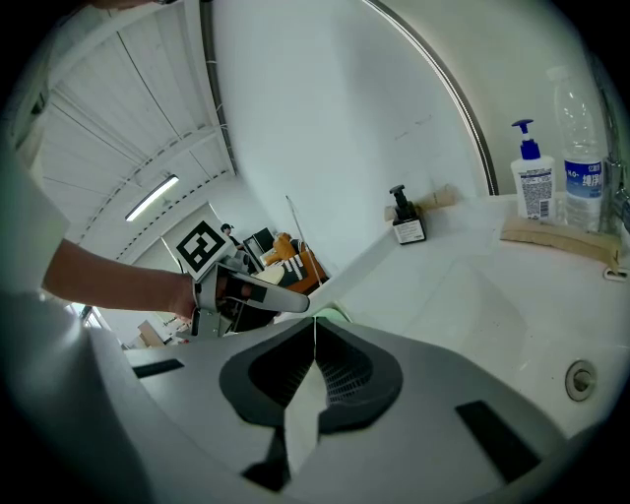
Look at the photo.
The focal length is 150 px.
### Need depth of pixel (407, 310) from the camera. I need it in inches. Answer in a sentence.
The camera is separated from pixel (407, 310) by 7.9 in.

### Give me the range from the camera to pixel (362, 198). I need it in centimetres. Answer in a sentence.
Measured from the camera, pixel (362, 198) is 53.5 cm away.

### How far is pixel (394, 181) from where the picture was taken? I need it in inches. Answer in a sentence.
The estimated depth of pixel (394, 181) from the camera is 15.0 in.

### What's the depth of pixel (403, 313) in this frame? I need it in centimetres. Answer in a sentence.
The depth of pixel (403, 313) is 20.0 cm.

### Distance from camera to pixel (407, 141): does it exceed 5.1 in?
Yep

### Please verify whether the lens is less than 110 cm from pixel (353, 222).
Yep

